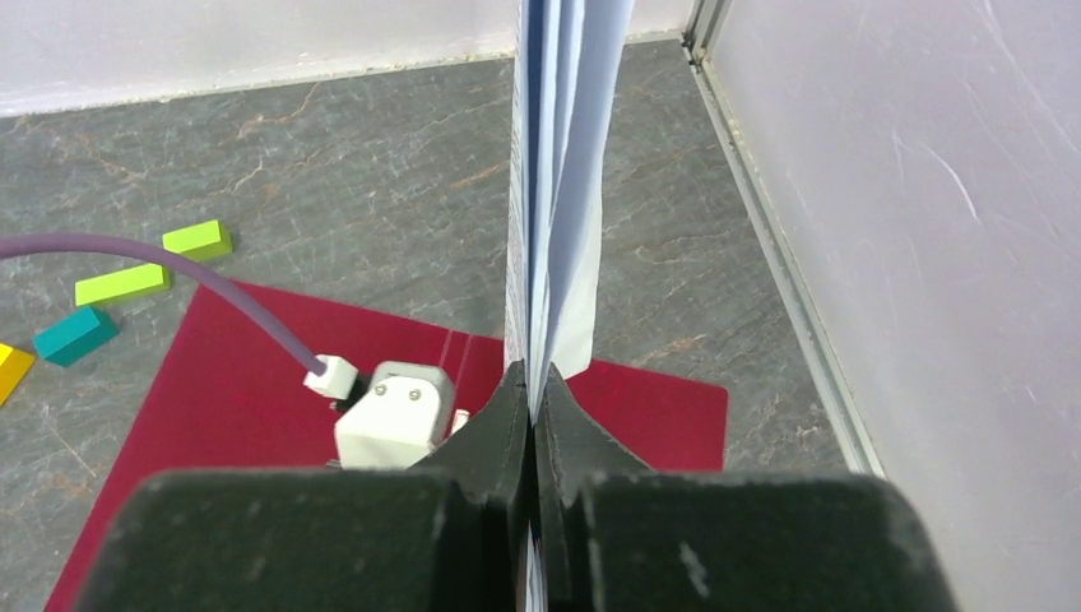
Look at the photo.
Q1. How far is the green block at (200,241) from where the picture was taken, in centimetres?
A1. 50.2

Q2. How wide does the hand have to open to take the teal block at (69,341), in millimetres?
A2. 33

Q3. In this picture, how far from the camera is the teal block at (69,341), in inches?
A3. 18.2

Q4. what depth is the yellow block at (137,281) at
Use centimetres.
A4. 49.7

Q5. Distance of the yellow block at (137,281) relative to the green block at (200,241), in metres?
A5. 0.067

